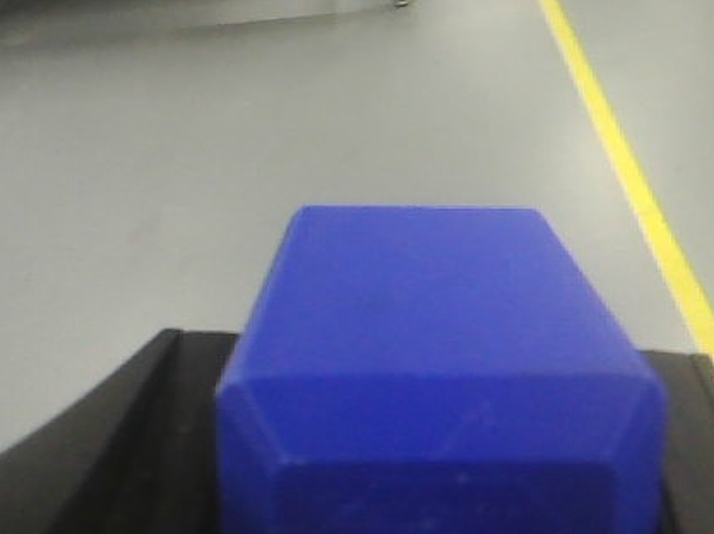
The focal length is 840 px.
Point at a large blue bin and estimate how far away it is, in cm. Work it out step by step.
Location: (440, 413)
Edges: (218, 438), (663, 438)
Span in the image = 663 - 218 = 445 px
Physical span ~ 4.6 cm
Depth = focal length * physical span / span in the image = 840 * 4.6 / 445 = 8.7 cm
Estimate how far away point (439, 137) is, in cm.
201.5
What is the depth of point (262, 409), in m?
0.085
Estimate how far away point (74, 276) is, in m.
1.716
